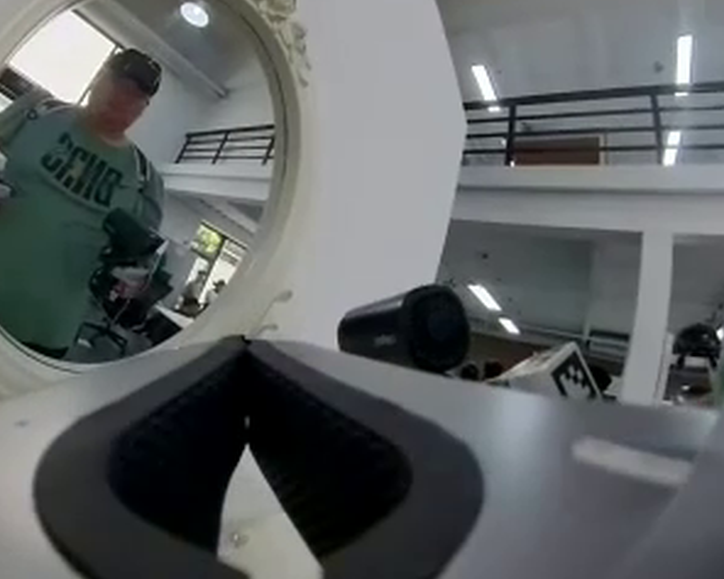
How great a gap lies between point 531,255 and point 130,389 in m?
4.35

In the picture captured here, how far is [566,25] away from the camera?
3.87 meters

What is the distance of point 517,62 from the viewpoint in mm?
4597

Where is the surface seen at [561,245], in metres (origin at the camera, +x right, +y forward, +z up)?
(1.914, 3.638, 0.322)

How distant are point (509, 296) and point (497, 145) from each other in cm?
229.1

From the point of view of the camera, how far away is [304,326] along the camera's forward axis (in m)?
0.71

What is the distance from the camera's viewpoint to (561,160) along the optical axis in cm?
319.7

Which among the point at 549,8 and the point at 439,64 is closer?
the point at 439,64

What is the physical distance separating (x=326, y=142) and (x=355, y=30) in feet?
0.94

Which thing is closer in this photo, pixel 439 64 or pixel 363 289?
pixel 363 289

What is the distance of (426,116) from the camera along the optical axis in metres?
1.06

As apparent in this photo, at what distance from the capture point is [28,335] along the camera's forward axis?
0.34m

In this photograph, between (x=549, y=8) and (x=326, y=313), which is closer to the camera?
(x=326, y=313)

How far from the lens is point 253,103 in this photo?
1.748 ft

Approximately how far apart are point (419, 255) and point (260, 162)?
68.0cm

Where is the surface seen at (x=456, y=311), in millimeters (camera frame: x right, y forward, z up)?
(79, 336, -20)

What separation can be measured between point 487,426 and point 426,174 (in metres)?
1.10

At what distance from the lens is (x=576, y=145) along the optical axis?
10.413 ft

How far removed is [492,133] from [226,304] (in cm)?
355.1

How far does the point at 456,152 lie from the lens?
1342 millimetres

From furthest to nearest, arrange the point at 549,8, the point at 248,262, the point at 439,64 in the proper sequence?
the point at 549,8 → the point at 439,64 → the point at 248,262

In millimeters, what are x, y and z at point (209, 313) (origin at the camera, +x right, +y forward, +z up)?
(-227, 549, -47)

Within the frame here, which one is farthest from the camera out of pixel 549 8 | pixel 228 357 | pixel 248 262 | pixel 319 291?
pixel 549 8
